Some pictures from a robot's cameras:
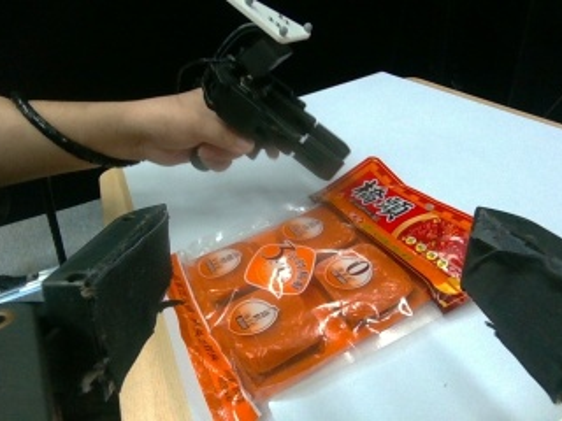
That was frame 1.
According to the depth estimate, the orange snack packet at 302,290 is 0.30 metres from the camera.
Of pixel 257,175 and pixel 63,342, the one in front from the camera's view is pixel 63,342.
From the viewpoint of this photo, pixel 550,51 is 1.33 metres away.
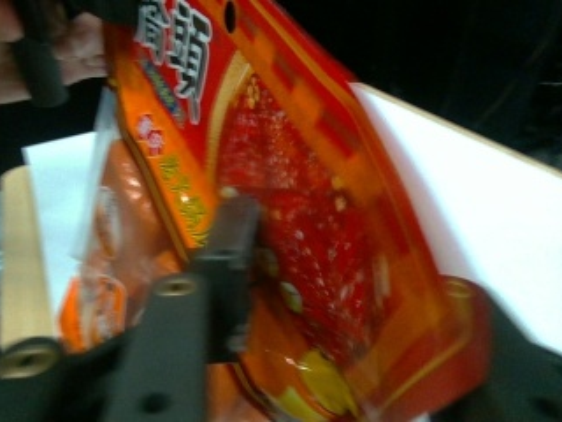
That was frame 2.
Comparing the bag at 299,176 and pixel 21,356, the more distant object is the bag at 299,176.
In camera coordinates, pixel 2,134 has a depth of 1.16 metres.
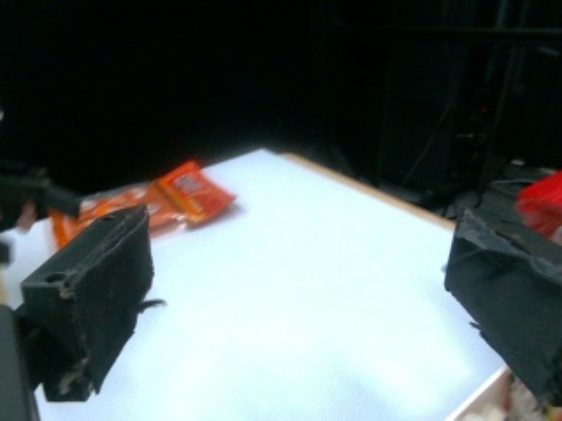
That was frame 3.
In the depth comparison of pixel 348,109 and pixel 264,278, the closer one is pixel 264,278.
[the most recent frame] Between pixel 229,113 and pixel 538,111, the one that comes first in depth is pixel 229,113.
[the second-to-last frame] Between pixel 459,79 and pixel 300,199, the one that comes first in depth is pixel 300,199.
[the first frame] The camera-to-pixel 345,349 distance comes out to 0.26 metres.
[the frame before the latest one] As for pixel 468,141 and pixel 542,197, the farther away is pixel 468,141.
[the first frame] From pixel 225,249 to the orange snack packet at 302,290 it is 0.09 metres.
